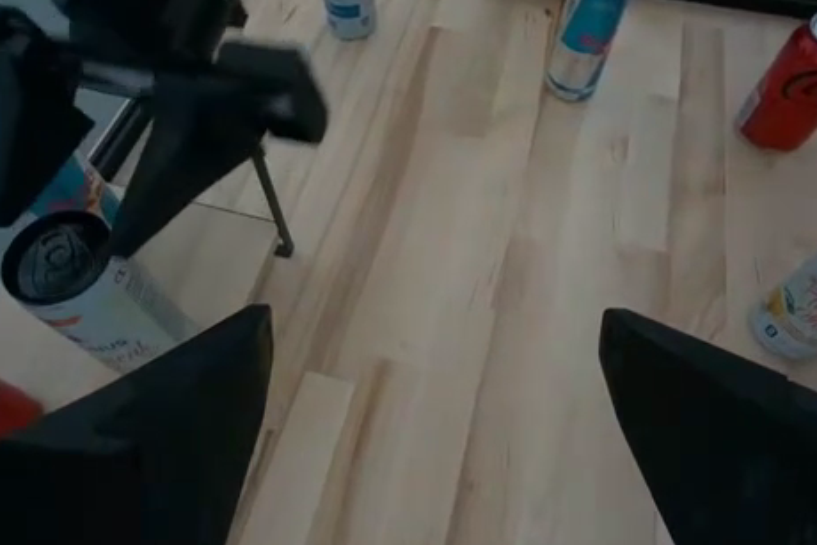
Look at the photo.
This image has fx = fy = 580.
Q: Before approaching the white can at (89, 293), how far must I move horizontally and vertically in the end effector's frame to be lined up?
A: 0.16 meters to the left, 0.06 meters down.
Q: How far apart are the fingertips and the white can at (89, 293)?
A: 0.24 meters.
